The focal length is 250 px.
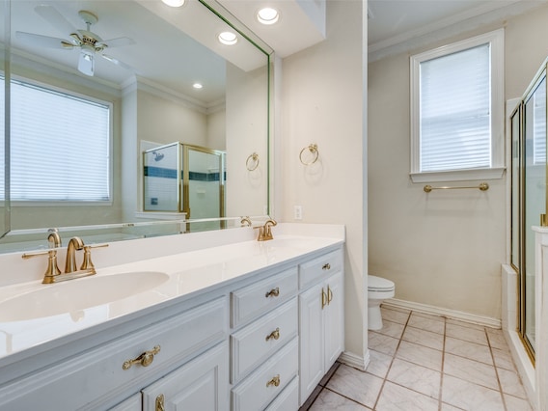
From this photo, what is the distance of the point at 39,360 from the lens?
0.46 metres

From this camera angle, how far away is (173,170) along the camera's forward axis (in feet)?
4.47

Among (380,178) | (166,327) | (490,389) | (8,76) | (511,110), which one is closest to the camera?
(166,327)

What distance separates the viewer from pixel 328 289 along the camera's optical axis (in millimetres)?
1526

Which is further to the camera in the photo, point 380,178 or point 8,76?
point 380,178

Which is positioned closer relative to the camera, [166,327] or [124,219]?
[166,327]

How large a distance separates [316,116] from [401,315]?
6.78 feet

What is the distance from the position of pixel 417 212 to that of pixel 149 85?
8.35 ft

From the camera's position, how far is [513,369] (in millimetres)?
1696

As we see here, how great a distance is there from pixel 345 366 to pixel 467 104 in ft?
8.20

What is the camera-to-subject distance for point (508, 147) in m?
2.18

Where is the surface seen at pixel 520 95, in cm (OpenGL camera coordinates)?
(204, 91, -214)

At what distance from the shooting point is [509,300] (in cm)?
198

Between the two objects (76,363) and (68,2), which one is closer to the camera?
(76,363)

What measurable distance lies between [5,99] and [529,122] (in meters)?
2.87

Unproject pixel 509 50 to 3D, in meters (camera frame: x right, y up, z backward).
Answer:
(1.98, 1.31, -2.18)

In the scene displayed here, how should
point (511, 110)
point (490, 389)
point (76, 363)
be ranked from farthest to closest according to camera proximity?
1. point (511, 110)
2. point (490, 389)
3. point (76, 363)

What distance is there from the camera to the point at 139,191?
1188 mm

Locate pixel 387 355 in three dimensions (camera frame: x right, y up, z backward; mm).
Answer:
(820, -1089, -1857)

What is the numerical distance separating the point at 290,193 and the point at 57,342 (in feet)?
5.59

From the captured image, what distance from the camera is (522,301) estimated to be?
1862 mm

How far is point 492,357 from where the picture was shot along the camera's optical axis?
1.83 m

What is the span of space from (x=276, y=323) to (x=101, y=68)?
132 centimetres
